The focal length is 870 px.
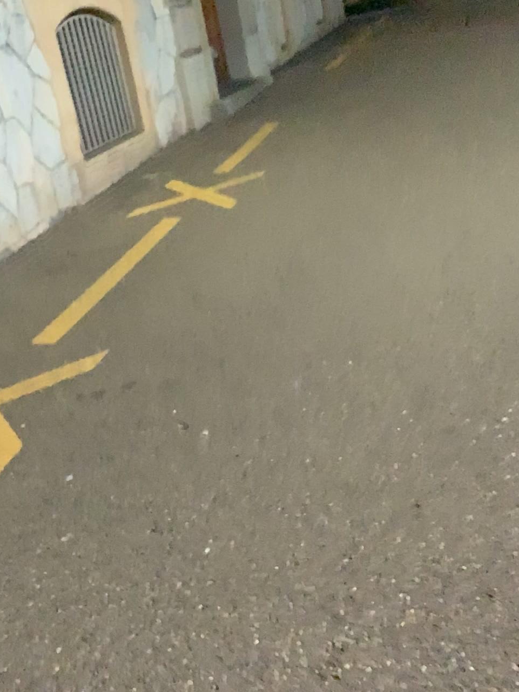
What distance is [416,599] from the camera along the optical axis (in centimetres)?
214

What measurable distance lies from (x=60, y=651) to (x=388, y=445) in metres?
1.17

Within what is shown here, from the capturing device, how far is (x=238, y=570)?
7.72 ft

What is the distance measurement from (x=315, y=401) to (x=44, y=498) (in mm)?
989

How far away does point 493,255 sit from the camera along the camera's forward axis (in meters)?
4.11

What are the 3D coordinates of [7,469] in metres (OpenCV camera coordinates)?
(-0.88, 0.43, 3.07)

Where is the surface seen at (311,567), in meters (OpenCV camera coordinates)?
(0.14, 0.58, 2.32)

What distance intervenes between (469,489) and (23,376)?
205 centimetres

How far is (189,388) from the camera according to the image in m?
3.39

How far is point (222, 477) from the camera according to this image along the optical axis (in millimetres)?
2791

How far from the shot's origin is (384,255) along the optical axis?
440 centimetres

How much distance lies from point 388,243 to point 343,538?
7.98 feet

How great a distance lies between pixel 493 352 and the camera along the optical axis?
323 cm

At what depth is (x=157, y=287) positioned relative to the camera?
4.48m

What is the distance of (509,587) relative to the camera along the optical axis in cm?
213

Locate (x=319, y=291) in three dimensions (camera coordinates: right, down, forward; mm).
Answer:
(283, -257, 4092)
